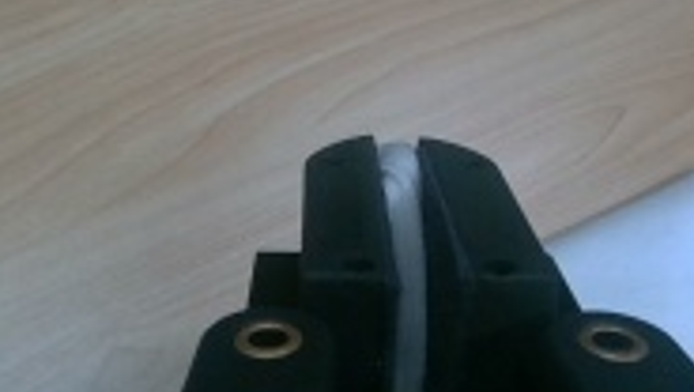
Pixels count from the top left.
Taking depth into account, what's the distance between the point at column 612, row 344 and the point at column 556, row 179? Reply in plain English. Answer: The actual distance between the point at column 612, row 344 and the point at column 556, row 179 is close to 22.1 centimetres.
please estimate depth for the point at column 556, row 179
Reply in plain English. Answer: Measured from the camera, the point at column 556, row 179 is 28.8 centimetres away.
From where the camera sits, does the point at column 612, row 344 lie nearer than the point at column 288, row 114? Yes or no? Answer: Yes.
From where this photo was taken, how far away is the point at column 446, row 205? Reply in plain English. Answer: The scene depth at the point at column 446, row 205 is 9.0 centimetres.
